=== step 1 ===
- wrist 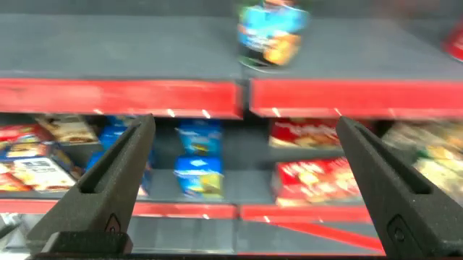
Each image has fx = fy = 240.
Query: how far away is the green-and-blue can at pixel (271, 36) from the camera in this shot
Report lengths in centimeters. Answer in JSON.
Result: {"estimate_cm": 23.6}
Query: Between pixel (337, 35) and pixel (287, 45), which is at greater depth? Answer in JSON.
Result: {"estimate": "pixel (337, 35)"}
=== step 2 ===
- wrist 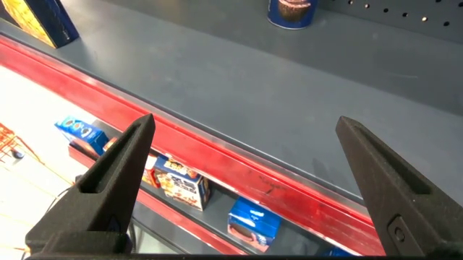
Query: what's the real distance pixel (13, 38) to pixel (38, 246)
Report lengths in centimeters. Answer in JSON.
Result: {"estimate_cm": 33.9}
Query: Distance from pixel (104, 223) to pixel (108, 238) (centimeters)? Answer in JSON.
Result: {"estimate_cm": 1.2}
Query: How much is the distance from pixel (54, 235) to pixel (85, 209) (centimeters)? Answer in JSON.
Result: {"estimate_cm": 0.9}
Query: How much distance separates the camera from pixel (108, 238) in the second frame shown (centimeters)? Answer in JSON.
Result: {"estimate_cm": 6.1}
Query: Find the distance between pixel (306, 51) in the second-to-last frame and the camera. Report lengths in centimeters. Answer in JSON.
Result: {"estimate_cm": 29.1}
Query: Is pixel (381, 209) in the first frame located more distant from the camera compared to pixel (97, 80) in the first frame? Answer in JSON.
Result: {"estimate": false}
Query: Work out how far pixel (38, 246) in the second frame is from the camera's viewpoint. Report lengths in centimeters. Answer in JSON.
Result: {"estimate_cm": 6.0}
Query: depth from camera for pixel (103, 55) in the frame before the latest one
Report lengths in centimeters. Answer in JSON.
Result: {"estimate_cm": 28.0}
